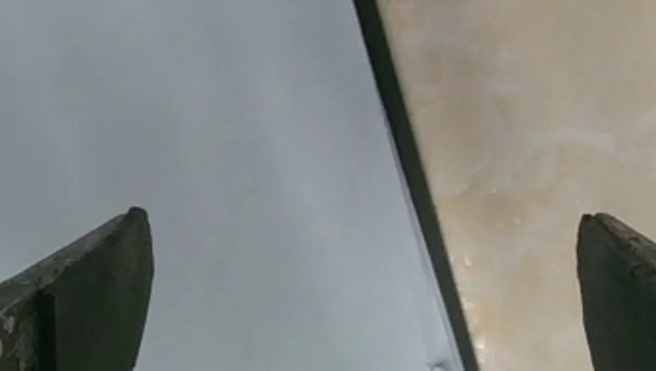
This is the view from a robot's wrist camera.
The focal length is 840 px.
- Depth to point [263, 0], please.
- The camera's distance to point [263, 0] comes out to 10.3 inches.
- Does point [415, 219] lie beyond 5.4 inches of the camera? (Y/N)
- Y
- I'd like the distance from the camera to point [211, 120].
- Point [211, 120] lies at roughly 10.8 inches from the camera.
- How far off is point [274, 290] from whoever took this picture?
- From where the picture was taken, point [274, 290] is about 11.1 inches away.
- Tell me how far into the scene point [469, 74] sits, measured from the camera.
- The camera sees point [469, 74] at a depth of 10.0 inches.
